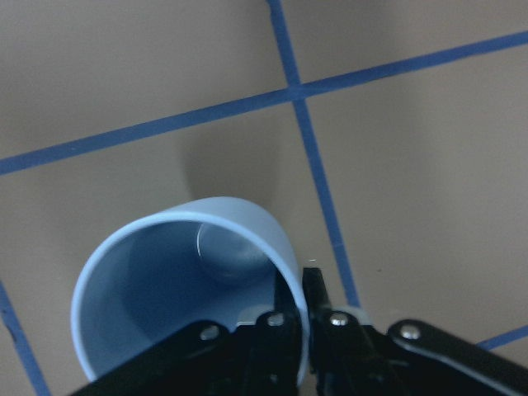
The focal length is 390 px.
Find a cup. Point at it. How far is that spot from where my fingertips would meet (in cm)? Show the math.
Where the fingertips would meet: pixel (298, 290), depth ≈ 15.9 cm
Cup: pixel (196, 260), depth ≈ 23.4 cm
Forward = object depth − fingertip depth = 23.4 − 15.9 = 7.5 cm
Right of the fingertips ≈ -5.6 cm
Down from the fingertips ≈ 0.0 cm
Total distance = √(forward² + right² + down²) = √(7.5² + (-5.6)² + 0.0²) = 9.4 cm
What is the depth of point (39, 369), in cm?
27.4
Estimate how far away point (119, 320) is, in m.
0.161
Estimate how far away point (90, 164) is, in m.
0.257
